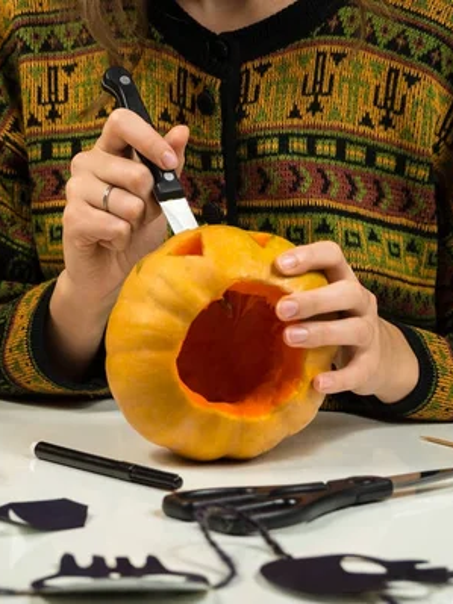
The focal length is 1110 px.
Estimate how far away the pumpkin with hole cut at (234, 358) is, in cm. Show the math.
Opposite edges: (219, 225), (219, 459)
Actual size across the line of sight: about 19.3 cm
Size in the image = 459 - 225 = 234 px
Depth = focal length * actual size / size in the image = 1110 * 19.3 / 234 = 91.6 cm
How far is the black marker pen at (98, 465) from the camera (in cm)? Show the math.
Opposite edges: (32, 448), (182, 485)
Actual size across the line of sight: about 12.2 cm
Size in the image = sqrt((182 - 32)^2 + (485 - 448)^2) = 154 px
Depth = focal length * actual size / size in the image = 1110 * 12.2 / 154 = 87.9 cm
